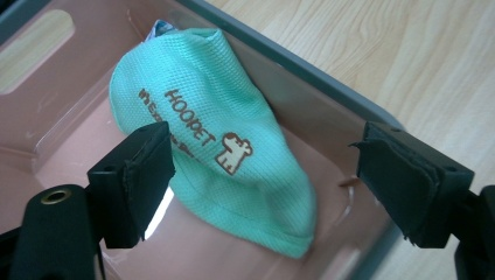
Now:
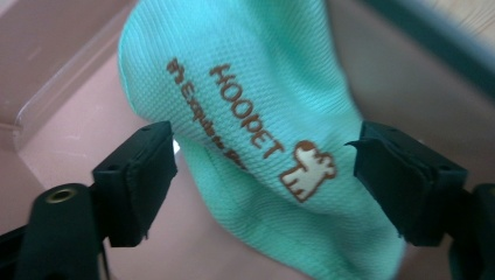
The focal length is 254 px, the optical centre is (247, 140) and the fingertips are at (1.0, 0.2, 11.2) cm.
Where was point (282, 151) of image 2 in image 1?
[214, 140]
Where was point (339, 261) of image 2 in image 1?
[269, 224]
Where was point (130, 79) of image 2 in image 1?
[117, 107]
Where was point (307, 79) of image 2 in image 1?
[236, 96]
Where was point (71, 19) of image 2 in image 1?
[77, 75]
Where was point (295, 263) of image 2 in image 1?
[244, 233]
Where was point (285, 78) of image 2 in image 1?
[221, 97]
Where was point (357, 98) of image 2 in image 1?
[272, 105]
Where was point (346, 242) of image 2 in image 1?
[267, 203]
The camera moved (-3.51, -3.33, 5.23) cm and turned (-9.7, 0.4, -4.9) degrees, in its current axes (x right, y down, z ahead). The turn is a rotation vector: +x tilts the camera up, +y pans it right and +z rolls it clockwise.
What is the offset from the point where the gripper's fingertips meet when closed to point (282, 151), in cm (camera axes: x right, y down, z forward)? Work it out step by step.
In image 1: (214, 140)
Lens distortion: small
Without the rotation = (214, 140) rotated by (9.7, -0.4, 4.9) degrees = (214, 94)
Disparity in x = 214 - 282 = -68 px
Pixels from centre = 214 - 247 = -33 px
Depth = (focal length × move right - pixels from centre × move ahead) / disparity = (254 × (-3.51) - (-33) × 5.23) / (-68) = (-891.54 - (-172.59)) / (-68) = -718.95 / (-68) = 10.6 cm
Right of the camera = (x - centre x) × depth / focal length = (282 - 247) × 10.6 / 254 = 1.5 cm
Down from the camera = (y - centre y) × depth / focal length = (151 - 140) × 10.6 / 254 = 0.5 cm
Offset = (right, down, depth) - fingertips = (1.5, 0.5, 10.6) - (1.0, 0.2, 11.2) = (0.5, 0.3, -0.6) cm
Between the fingers? yes
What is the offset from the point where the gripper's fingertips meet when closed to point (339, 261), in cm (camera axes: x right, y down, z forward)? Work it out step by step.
In image 1: (269, 224)
Lens distortion: small
Without the rotation = (269, 224) rotated by (9.7, -0.4, 4.9) degrees = (261, 180)
Disparity in y = 180 - 261 = -81 px
Pixels from centre = 180 - 140 = 40 px
Depth = (focal length × move down - pixels from centre × move ahead) / disparity = (254 × (-3.33) - 40 × 5.23) / (-81) = (-845.82 - 209.2) / (-81) = -1055.02 / (-81) = 13.0 cm
Right of the camera = (x - centre x) × depth / focal length = (339 - 247) × 13.0 / 254 = 4.7 cm
Down from the camera = (y - centre y) × depth / focal length = (261 - 140) × 13.0 / 254 = 6.2 cm
Offset = (right, down, depth) - fingertips = (4.7, 6.2, 13.0) - (1.0, 0.2, 11.2) = (3.7, 6.0, 1.8) cm
Between the fingers? no
